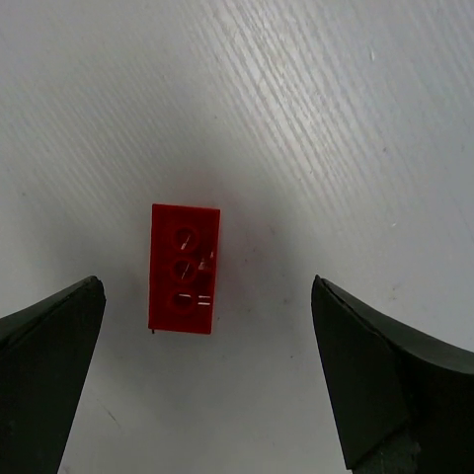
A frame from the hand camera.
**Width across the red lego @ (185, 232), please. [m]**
About 0.031 m.

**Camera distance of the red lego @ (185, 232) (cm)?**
18.3 cm.

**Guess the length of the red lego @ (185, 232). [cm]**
6.3 cm end to end.

